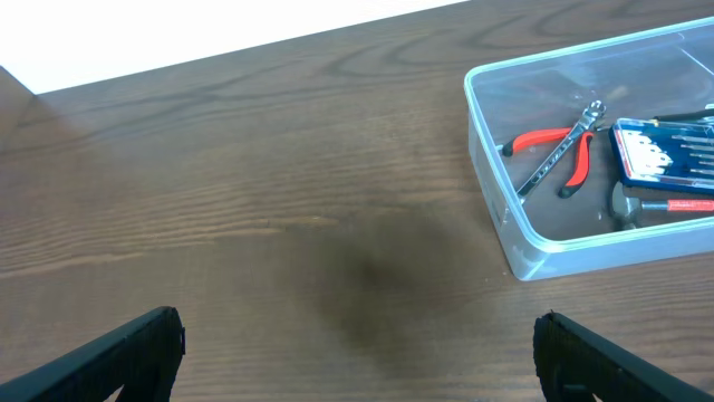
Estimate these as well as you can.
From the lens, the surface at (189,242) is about 40.0 centimeters away.
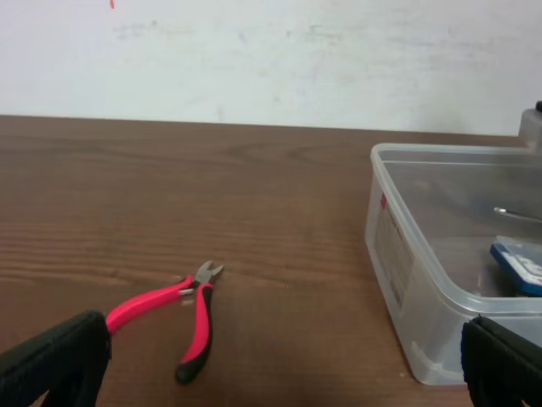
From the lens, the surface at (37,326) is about 27.5 centimeters away.
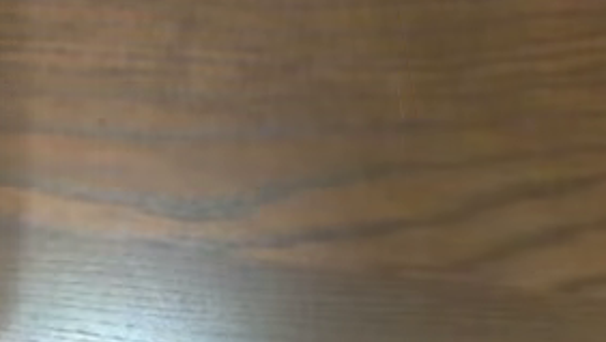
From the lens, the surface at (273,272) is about 31.3 centimeters away.
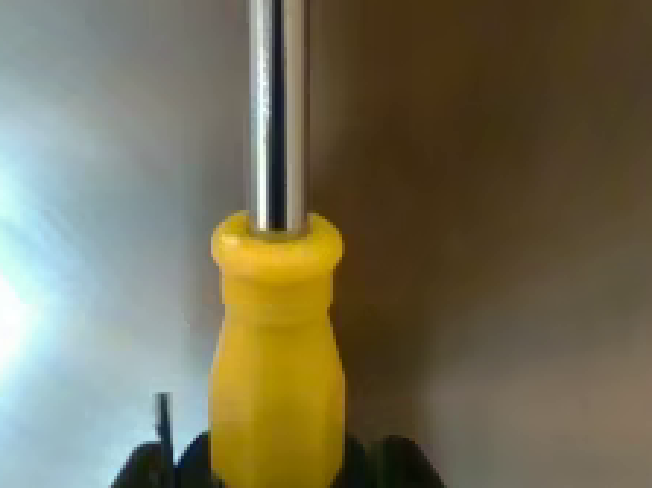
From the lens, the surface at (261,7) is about 7.5 centimeters away.
